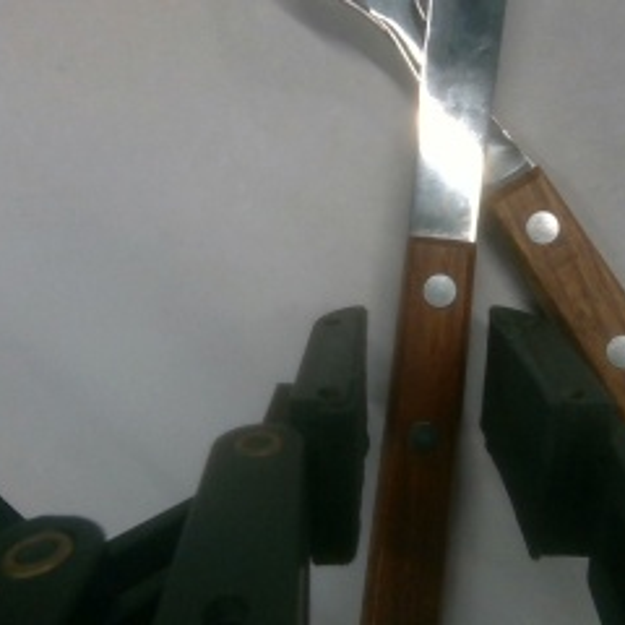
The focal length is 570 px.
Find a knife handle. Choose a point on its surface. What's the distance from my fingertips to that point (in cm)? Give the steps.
Where the fingertips would meet: pixel (421, 345), depth ≈ 11.2 cm
Knife handle: pixel (433, 329), depth ≈ 10.4 cm
Forward = object depth − fingertip depth = 10.4 − 11.2 = -0.8 cm
Right of the fingertips ≈ 0.2 cm
Down from the fingertips ≈ -0.3 cm
Straight-line distance = √(forward² + right² + down²) = √((-0.8)² + 0.2² + (-0.3)²) = 0.9 cm
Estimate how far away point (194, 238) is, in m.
0.120
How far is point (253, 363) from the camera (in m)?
0.119
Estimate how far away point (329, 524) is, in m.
0.075
